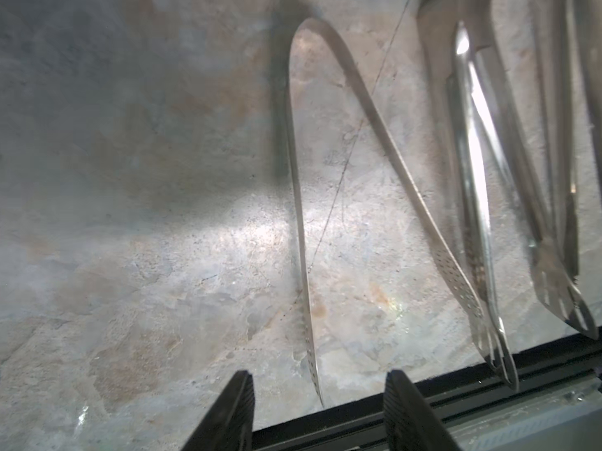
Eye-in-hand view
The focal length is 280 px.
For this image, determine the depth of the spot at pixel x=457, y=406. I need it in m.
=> 0.254 m or so.
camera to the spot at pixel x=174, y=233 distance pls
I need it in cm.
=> It's 13.8 cm away.
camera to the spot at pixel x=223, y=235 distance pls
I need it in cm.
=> Looks like 14.3 cm.
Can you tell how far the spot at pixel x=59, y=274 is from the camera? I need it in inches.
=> Depth: 5.3 in.
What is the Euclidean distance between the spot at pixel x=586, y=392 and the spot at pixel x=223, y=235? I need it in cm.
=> About 43.7 cm apart.
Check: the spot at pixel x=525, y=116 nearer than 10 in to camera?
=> Yep
